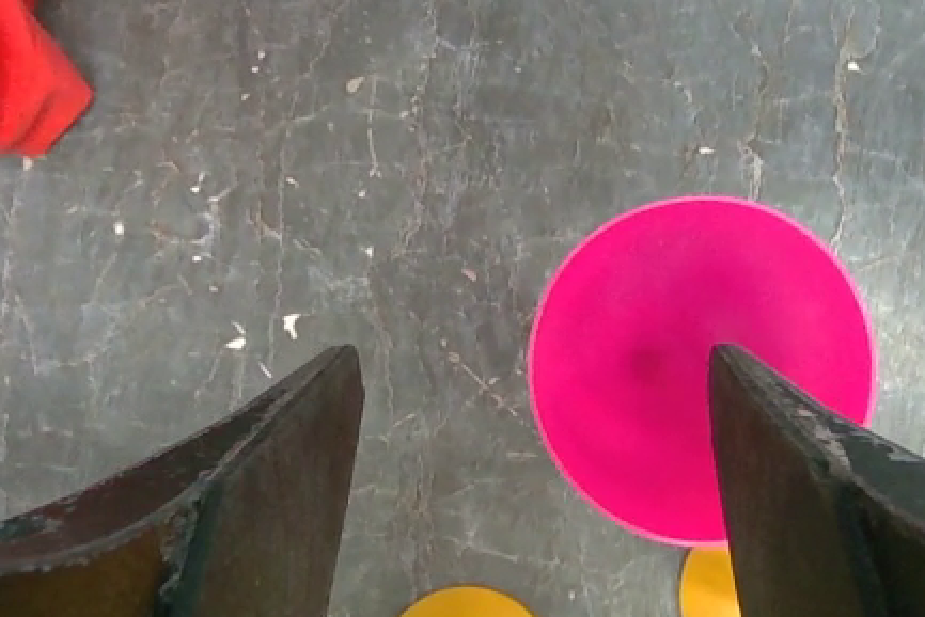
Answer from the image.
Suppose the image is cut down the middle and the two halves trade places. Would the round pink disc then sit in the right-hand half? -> no
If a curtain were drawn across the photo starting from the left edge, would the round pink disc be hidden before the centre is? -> no
